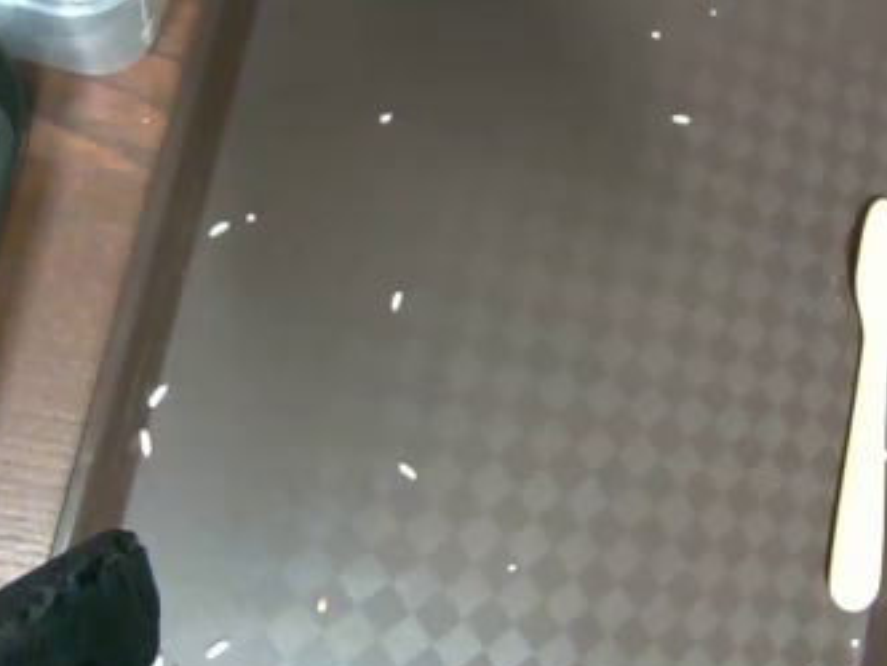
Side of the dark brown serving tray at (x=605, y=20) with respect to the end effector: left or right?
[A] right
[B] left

A

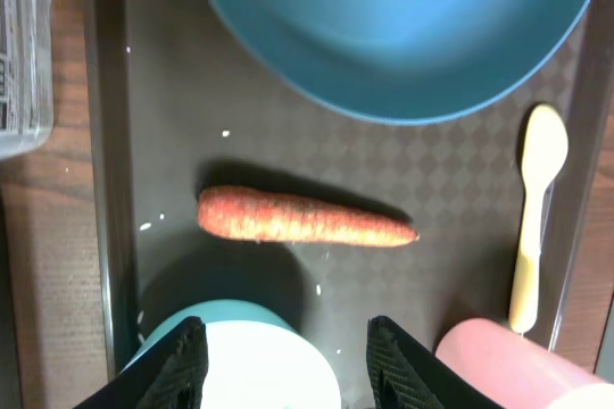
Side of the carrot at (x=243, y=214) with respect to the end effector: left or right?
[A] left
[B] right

A

